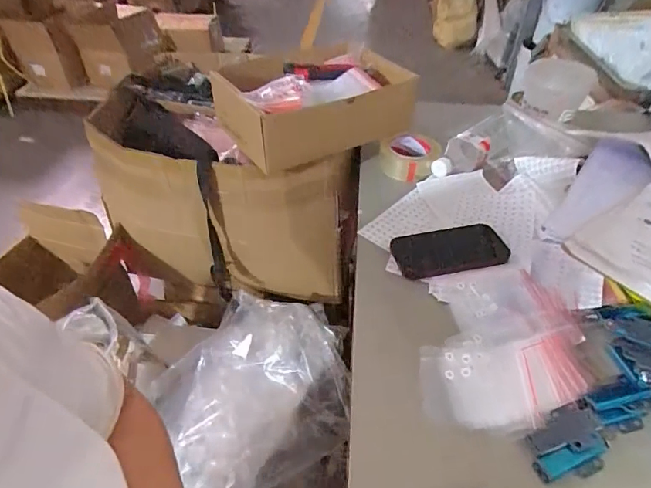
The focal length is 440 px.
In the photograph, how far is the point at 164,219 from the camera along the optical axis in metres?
0.907

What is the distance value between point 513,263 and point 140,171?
662 millimetres

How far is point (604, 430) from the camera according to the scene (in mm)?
458

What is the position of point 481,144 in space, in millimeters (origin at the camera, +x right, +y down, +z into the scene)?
(283, -182, 797)

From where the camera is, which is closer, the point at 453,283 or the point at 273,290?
the point at 453,283

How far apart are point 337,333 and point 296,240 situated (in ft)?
0.703

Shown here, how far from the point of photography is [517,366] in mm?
501

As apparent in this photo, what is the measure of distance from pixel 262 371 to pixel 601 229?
61.4cm

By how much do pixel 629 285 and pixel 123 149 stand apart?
804 millimetres

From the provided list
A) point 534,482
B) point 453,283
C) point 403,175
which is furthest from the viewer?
point 403,175

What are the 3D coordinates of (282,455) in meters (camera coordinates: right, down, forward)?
(-0.077, 0.375, 0.778)

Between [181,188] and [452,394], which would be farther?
[181,188]

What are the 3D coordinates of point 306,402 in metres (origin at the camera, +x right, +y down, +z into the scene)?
(-0.036, 0.297, 0.822)

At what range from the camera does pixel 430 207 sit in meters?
0.748

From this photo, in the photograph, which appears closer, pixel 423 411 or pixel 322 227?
pixel 423 411

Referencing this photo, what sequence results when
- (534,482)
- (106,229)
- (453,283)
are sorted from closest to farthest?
(534,482) → (453,283) → (106,229)

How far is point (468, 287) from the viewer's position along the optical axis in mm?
603

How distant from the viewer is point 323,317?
1054 millimetres

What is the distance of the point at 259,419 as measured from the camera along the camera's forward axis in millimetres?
814

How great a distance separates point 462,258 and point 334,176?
0.924ft

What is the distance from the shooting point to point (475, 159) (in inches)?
31.31

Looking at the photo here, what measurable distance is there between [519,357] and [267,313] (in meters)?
0.566

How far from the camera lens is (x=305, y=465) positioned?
0.782 m
